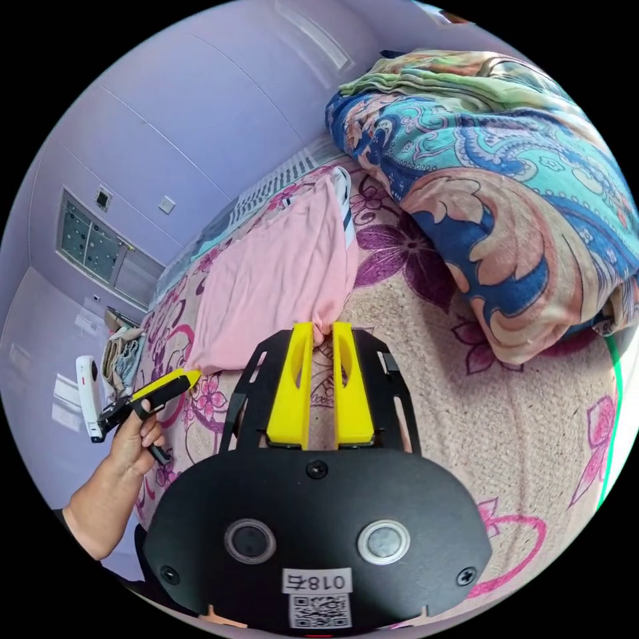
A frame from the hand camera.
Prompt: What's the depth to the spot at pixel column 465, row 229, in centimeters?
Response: 9.6 cm.

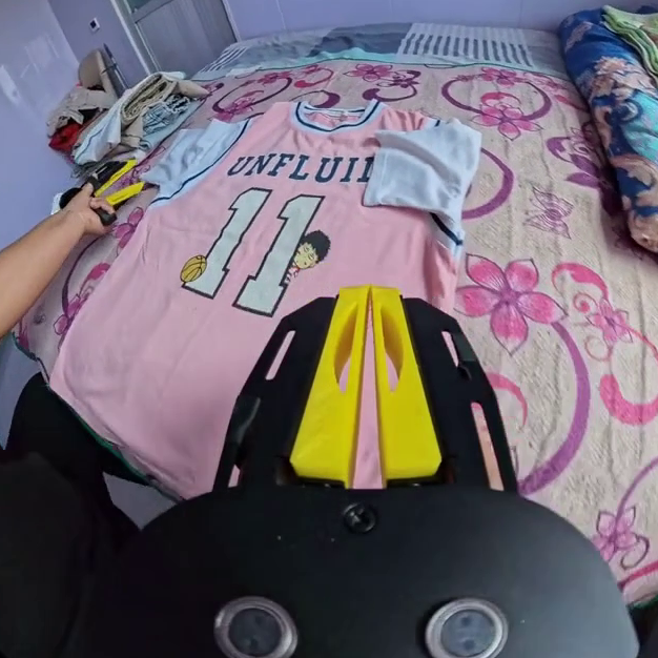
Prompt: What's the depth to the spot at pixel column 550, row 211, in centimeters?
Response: 34.8 cm.

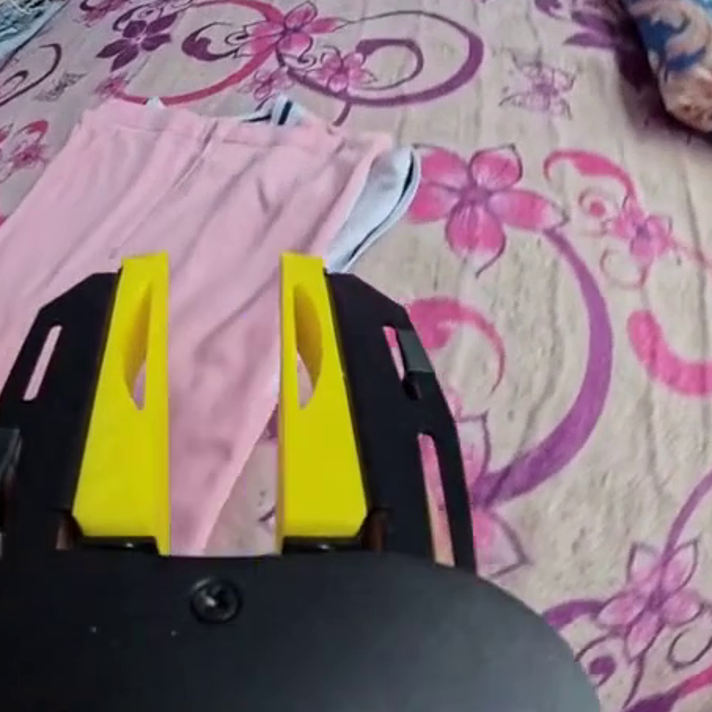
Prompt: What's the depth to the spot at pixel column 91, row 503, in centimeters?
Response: 5.9 cm.

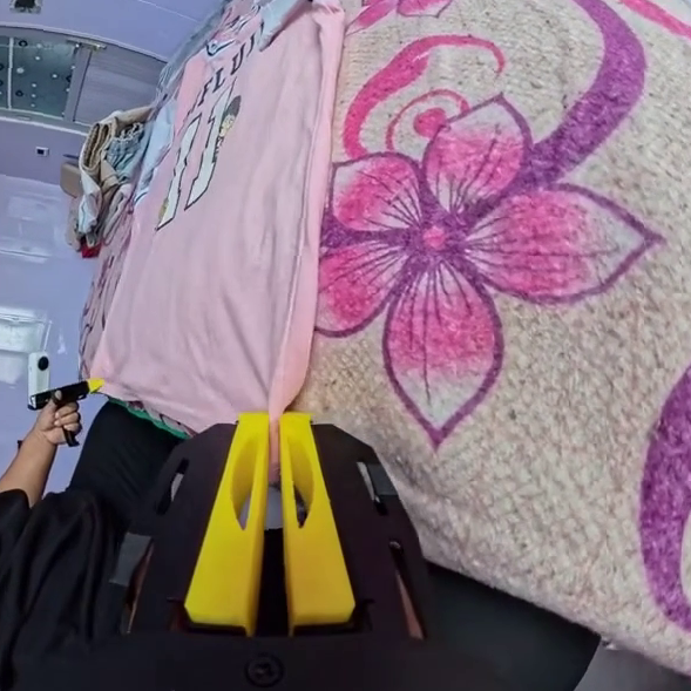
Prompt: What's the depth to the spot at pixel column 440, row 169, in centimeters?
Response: 13.6 cm.

